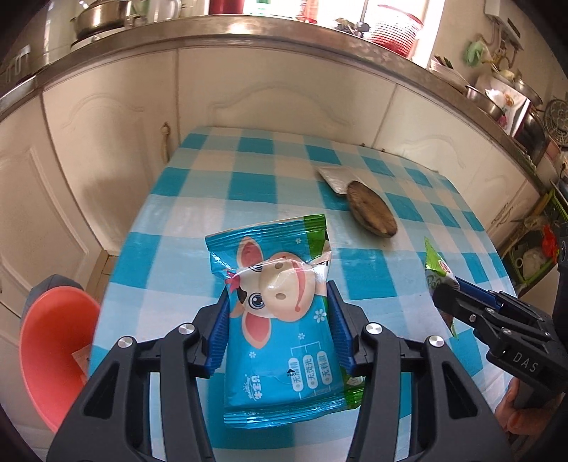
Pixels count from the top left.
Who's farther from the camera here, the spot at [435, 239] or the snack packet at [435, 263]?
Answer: spot at [435, 239]
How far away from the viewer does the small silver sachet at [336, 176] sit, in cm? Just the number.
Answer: 28.6
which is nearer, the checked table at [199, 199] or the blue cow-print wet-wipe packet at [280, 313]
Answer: blue cow-print wet-wipe packet
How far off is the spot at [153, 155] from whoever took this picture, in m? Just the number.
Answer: 0.395
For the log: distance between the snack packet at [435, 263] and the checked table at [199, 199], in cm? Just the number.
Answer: 22.7
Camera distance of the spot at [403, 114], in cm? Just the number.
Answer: 34.9
